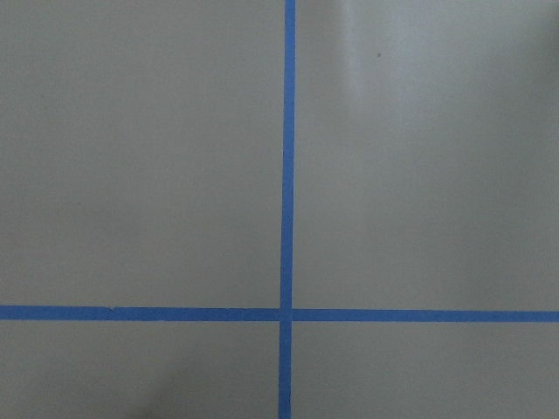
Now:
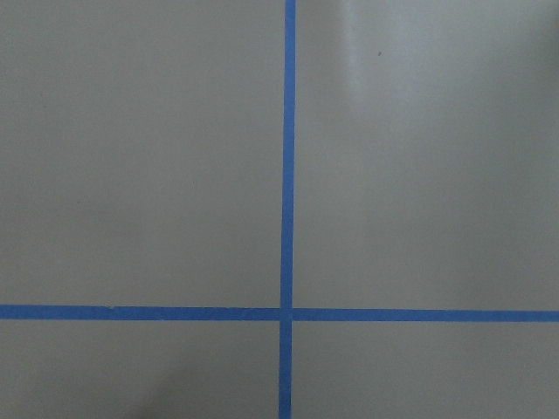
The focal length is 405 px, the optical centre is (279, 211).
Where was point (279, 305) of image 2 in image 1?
[278, 306]
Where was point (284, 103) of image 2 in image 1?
[283, 104]
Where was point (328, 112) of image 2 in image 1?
[328, 113]
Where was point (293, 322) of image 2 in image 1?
[293, 322]
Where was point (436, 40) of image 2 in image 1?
[435, 41]
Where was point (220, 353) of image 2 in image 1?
[220, 353]
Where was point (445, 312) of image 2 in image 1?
[445, 312]
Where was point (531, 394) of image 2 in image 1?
[530, 395]
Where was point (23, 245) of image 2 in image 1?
[24, 246]
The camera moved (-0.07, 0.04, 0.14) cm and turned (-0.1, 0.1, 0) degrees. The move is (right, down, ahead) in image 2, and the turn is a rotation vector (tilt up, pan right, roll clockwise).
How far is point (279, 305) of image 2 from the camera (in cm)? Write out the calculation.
Same point in image 1: (278, 306)
Lens distortion: small
Corrected for the turn = (278, 306) rotated by (0.1, -0.1, 0) degrees = (277, 305)
Shift in x = 277 - 279 = -2 px, too small to triangulate
Estimated depth: about 32.9 cm
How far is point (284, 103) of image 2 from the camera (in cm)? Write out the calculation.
Same point in image 1: (283, 104)
Lens distortion: small
Corrected for the turn = (283, 104) rotated by (0.1, -0.1, 0) degrees = (282, 103)
Shift in x = 282 - 284 = -2 px, too small to triangulate
Estimated depth: about 36.3 cm
